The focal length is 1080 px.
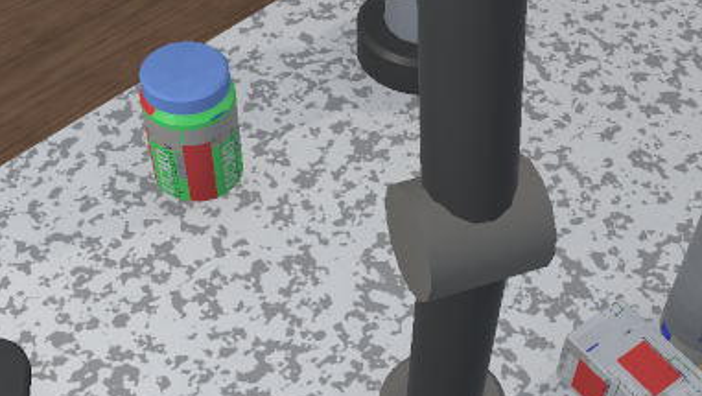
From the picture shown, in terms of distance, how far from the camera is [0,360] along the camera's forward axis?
2.090ft

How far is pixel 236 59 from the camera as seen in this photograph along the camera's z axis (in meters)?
0.828

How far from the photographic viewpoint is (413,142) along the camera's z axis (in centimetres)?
77.2

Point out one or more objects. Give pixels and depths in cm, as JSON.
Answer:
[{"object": "jar", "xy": [190, 120], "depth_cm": 67.2}]

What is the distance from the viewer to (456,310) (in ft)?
1.614

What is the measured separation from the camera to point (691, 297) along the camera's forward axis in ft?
2.005

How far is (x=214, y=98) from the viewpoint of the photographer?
2.193ft

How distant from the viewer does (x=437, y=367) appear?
531mm
